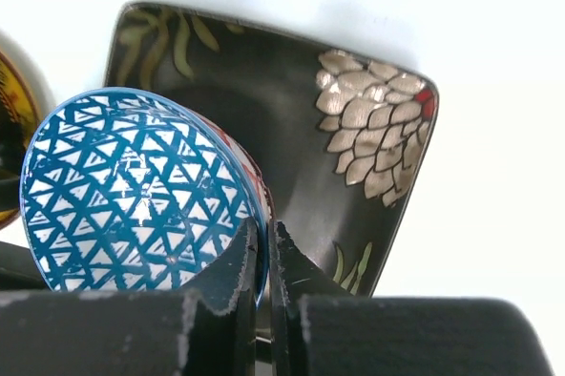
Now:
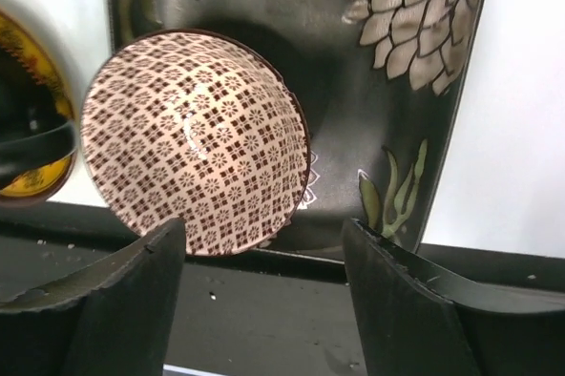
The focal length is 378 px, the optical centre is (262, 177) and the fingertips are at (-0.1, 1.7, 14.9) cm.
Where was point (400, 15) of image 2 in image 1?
[363, 135]
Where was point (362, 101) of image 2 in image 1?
[321, 197]
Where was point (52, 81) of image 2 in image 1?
[28, 121]
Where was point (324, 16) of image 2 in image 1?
[300, 121]
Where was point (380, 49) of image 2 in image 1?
[343, 158]
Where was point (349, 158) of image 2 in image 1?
[302, 244]
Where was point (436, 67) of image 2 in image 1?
[387, 183]
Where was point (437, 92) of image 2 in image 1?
[386, 204]
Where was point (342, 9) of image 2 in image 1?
[316, 119]
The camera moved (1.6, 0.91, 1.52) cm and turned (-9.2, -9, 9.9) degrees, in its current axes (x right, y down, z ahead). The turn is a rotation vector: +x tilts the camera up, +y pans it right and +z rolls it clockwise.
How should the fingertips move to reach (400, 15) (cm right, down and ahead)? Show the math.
Match in image 1: (363, 135)
Lens distortion: small
With the camera's turn undone = (363, 135) rotated by (9.2, 9, -9.9) degrees = (420, 44)
Disparity in y = 44 - 15 = 29 px
Pixels from centre = 44 - 177 = -133 px
Depth = (focal length × move down - pixels from centre × move ahead) / disparity = (378 × 0.91 - (-133) × 1.52) / 29 = (343.98 - (-202.16)) / 29 = 546.14 / 29 = 18.8 cm
Right of the camera = (x - centre x) × depth / focal length = (400 - 262) × 18.8 / 378 = 6.9 cm
Down from the camera = (y - centre y) × depth / focal length = (15 - 177) × 18.8 / 378 = -8.1 cm
From the fingertips = (right, down, depth) - fingertips = (6.9, -8.1, 18.8) - (-0.1, 1.7, 14.9) = (7.0, -9.8, 3.9) cm
Is that point where the fingertips would close? no
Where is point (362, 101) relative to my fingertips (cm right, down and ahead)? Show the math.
Match in image 1: (321, 197)
Lens distortion: small
With the camera's turn undone = (321, 197) rotated by (9.2, 9, -9.9) degrees = (382, 120)
Disparity in x = 382 - 362 = 20 px
Pixels from centre = 382 - 262 = 120 px
Depth = (focal length × move right - pixels from centre × move ahead) / disparity = (378 × 1.6 - 120 × 1.52) / 20 = (604.8 - 182.4) / 20 = 422.4 / 20 = 21.1 cm
Right of the camera = (x - centre x) × depth / focal length = (362 - 262) × 21.1 / 378 = 5.6 cm
Down from the camera = (y - centre y) × depth / focal length = (101 - 177) × 21.1 / 378 = -4.2 cm
From the fingertips = (right, down, depth) - fingertips = (5.6, -4.2, 21.1) - (-0.1, 1.7, 14.9) = (5.7, -5.9, 6.2) cm
Is that point where the fingertips would close? no
